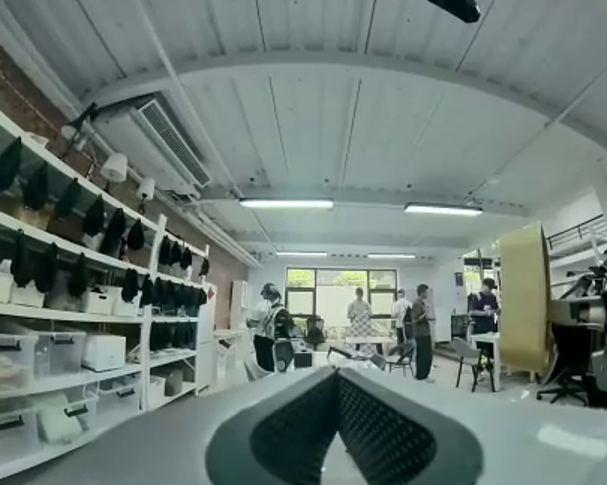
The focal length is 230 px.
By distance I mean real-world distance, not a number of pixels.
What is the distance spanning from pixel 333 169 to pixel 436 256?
3744 mm

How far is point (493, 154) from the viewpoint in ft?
6.592

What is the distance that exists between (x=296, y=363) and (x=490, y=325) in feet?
11.062

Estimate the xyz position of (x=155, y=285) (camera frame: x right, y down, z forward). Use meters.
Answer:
(-1.388, 0.378, 1.932)

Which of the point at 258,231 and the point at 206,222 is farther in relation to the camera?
the point at 258,231

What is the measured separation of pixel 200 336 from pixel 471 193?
4.386 m

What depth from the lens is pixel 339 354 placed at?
170.9 centimetres

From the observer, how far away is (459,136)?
1907mm

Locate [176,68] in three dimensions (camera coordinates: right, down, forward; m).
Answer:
(-1.000, -1.321, 1.408)

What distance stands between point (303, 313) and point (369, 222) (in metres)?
2.648

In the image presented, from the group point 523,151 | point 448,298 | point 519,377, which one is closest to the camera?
point 523,151

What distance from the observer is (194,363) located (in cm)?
255.7

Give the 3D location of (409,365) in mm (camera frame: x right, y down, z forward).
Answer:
(1599, 1915, 2937)

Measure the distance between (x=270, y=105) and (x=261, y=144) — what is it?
54.5cm

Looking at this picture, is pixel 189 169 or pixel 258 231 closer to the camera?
pixel 189 169

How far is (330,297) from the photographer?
17.144 feet

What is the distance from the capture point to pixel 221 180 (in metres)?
3.140

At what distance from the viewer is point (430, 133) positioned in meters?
1.970

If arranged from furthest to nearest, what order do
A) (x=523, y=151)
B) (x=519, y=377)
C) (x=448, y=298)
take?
(x=448, y=298)
(x=519, y=377)
(x=523, y=151)

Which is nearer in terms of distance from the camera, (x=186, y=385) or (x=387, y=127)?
(x=387, y=127)

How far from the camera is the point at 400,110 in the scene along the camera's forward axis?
5.822ft

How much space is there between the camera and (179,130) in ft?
7.091

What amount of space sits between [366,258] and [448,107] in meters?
3.897
